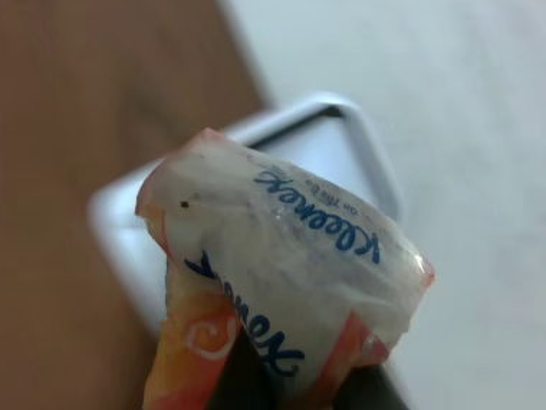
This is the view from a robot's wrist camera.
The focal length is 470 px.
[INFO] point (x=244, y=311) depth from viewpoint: 7.2 centimetres
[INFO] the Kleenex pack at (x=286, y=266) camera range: 7.1 centimetres
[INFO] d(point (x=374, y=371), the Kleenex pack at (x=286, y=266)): 2.1 centimetres
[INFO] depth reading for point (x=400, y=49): 25.8 centimetres
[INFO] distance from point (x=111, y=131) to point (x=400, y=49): 16.3 centimetres
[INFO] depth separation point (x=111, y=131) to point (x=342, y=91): 5.4 centimetres
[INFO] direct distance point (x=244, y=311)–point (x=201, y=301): 1.6 centimetres
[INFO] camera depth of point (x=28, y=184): 20.6 centimetres
